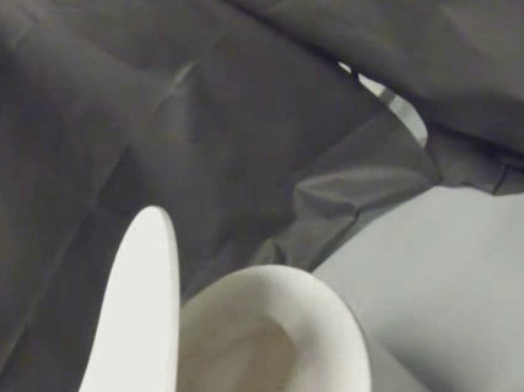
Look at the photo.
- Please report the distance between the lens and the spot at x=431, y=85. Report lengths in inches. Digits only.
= 25.2
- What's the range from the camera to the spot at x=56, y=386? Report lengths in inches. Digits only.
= 34.8
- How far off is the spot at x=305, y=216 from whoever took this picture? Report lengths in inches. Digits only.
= 42.8
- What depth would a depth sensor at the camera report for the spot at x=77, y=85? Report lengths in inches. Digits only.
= 31.6
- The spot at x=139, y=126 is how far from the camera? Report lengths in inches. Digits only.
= 35.1
